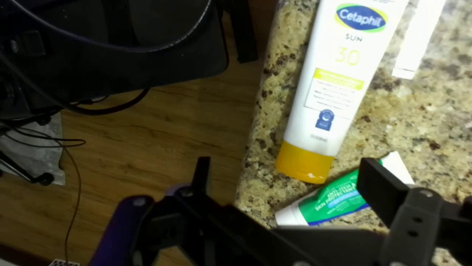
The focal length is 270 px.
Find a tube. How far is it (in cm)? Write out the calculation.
Pixel: (354, 27)
Endpoints: (303, 67), (363, 95)
Span in pixels = sqrt((363 - 303)^2 + (95 - 67)^2) = 66 px
Physical span: about 5.0 cm
Depth = focal length * physical span / span in pixels = 270 * 5.0 / 66 = 20.5 cm
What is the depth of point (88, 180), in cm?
150.4
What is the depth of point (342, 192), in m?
0.24
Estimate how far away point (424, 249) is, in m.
0.08
